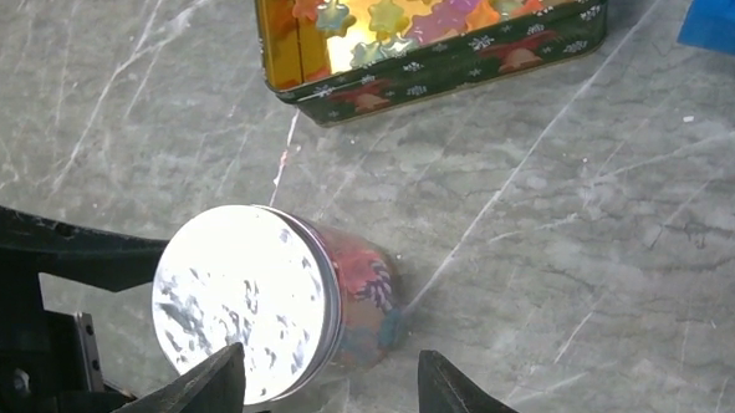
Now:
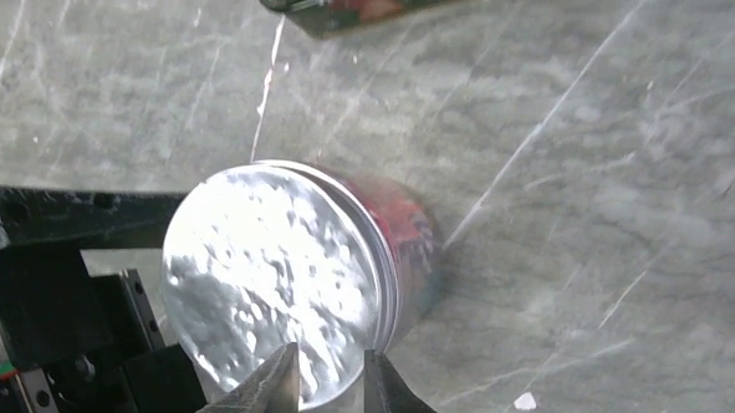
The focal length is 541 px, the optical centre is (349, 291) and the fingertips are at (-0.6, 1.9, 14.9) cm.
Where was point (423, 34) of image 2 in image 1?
[406, 122]
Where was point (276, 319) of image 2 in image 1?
[243, 327]
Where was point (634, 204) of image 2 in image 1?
[579, 255]
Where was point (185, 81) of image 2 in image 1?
[219, 159]
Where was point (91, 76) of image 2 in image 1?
[145, 155]
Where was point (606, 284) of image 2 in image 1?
[558, 324]
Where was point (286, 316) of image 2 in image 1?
[252, 324]
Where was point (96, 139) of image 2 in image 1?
[143, 205]
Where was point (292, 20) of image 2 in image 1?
[304, 112]
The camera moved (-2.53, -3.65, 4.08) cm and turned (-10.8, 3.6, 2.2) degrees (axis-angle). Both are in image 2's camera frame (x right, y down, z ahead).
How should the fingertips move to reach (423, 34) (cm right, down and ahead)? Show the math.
In image 1: (406, 122)
Lens distortion: small
Corrected for the turn = (406, 122) rotated by (10.8, -3.6, -2.2) degrees = (366, 1)
Shift in x = 366 - 423 = -57 px
Pixels from centre = 366 - 349 = 17 px
Depth = (focal length · move right - pixels from centre · move ahead) / shift = (541 · (-2.53) - 17 · 4.08) / (-57) = (-1368.73 - 69.36) / (-57) = -1438.09 / (-57) = 25.2 cm
Right of the camera = (x - centre x) · depth / focal length = (423 - 349) · 25.2 / 541 = 3.4 cm
Down from the camera = (y - centre y) · depth / focal length = (34 - 291) · 25.2 / 541 = -12.0 cm
Offset = (right, down, depth) - fingertips = (3.4, -12.0, 25.2) - (-0.6, 1.9, 14.9) = (4.0, -13.9, 10.3) cm
Between the fingers? no
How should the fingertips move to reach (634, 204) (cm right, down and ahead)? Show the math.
In image 1: (579, 255)
Lens distortion: small
Corrected for the turn = (579, 255) rotated by (10.8, -3.6, -2.2) degrees = (543, 144)
Shift in x = 543 - 634 = -91 px
Pixels from centre = 543 - 349 = 194 px
Depth = (focal length · move right - pixels from centre · move ahead) / shift = (541 · (-2.53) - 194 · 4.08) / (-91) = (-1368.73 - 791.52) / (-91) = -2160.25 / (-91) = 23.7 cm
Right of the camera = (x - centre x) · depth / focal length = (634 - 349) · 23.7 / 541 = 12.5 cm
Down from the camera = (y - centre y) · depth / focal length = (204 - 291) · 23.7 / 541 = -3.8 cm
Offset = (right, down, depth) - fingertips = (12.5, -3.8, 23.7) - (-0.6, 1.9, 14.9) = (13.1, -5.7, 8.8) cm
Between the fingers? no
